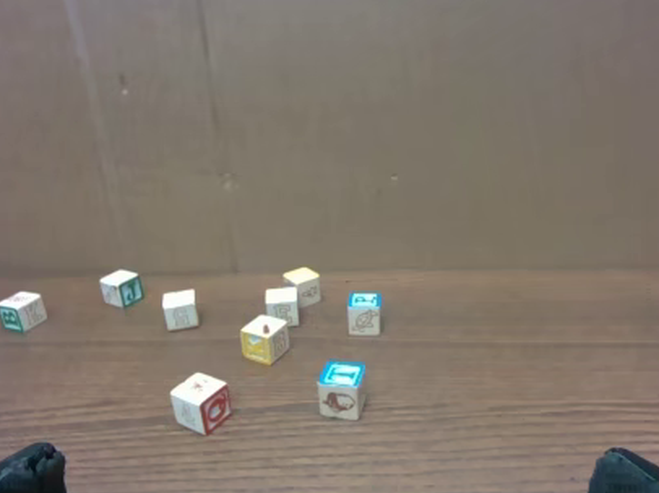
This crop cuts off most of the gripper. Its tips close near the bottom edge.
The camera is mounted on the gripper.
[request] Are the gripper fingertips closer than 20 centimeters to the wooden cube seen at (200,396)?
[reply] no
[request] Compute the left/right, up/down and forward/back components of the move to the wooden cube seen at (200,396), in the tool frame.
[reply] 10.3 centimeters to the left, 16.1 centimeters down, 23.8 centimeters forward
